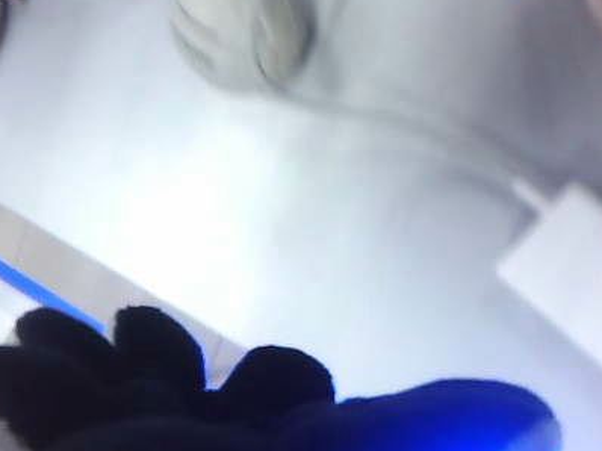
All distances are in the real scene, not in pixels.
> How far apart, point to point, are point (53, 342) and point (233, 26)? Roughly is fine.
About 219 mm apart.
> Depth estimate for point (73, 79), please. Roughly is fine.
Depth: 415 mm.
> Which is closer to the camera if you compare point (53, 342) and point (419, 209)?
Pretty sure it's point (53, 342).
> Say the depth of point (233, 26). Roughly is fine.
297 mm or so.
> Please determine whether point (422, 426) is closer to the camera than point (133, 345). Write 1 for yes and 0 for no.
1
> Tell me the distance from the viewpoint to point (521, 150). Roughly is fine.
It's 277 mm away.
